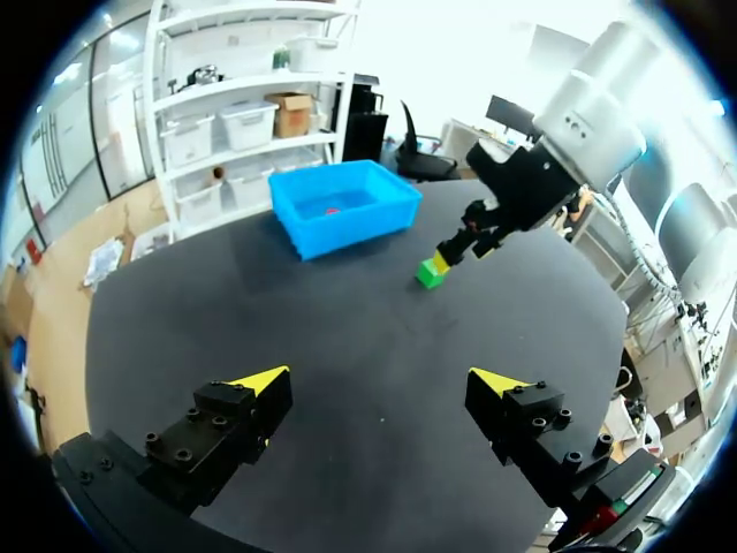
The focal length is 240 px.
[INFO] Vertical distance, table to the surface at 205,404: 17.6 centimetres
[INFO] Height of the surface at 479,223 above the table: 15.4 centimetres
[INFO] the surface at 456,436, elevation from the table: 0.0 centimetres
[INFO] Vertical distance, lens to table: 25.8 centimetres
